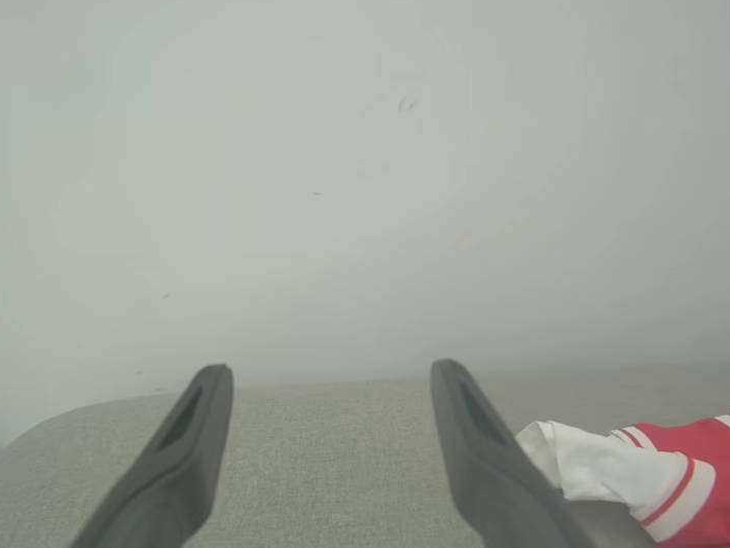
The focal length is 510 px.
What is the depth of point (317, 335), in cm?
66.4
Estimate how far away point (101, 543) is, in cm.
6.6
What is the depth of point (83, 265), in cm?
62.7
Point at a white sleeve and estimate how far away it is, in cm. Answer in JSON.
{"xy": [591, 466], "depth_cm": 27.8}
